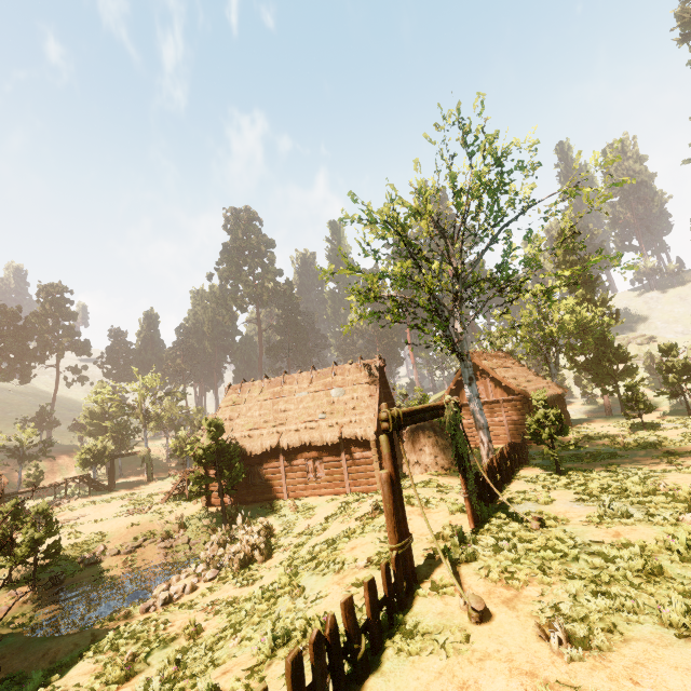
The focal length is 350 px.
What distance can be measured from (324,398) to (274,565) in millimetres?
10484

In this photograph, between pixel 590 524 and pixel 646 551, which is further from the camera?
pixel 590 524

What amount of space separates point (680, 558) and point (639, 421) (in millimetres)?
29026

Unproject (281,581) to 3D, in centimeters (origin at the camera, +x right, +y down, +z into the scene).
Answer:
(-188, 691, 1012)

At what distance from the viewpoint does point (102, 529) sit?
2138 centimetres

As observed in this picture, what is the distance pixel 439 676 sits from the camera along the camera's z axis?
16.2ft

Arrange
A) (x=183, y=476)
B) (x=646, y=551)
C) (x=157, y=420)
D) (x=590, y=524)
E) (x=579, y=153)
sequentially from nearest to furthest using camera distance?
(x=646, y=551) < (x=590, y=524) < (x=579, y=153) < (x=183, y=476) < (x=157, y=420)

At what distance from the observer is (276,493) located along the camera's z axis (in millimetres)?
21156

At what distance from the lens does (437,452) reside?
19.1 m

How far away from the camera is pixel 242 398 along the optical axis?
83.9ft

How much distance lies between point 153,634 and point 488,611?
1010 centimetres

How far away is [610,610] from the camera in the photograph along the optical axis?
215 inches

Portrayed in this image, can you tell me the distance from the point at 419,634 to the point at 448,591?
1.19 m

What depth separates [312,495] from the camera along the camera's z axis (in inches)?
806

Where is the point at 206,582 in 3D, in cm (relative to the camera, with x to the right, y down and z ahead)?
(-558, 953, 1389)

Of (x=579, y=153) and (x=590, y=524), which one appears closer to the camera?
(x=590, y=524)

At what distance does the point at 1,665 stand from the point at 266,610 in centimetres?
899

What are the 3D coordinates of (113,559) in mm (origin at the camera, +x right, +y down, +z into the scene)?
(-11835, 10952, 17656)

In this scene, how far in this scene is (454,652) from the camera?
5.21 m

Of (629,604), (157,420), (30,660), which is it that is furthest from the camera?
(157,420)

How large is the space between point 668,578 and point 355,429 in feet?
48.3

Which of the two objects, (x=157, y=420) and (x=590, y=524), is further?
(x=157, y=420)

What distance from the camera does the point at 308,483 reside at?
2066 centimetres
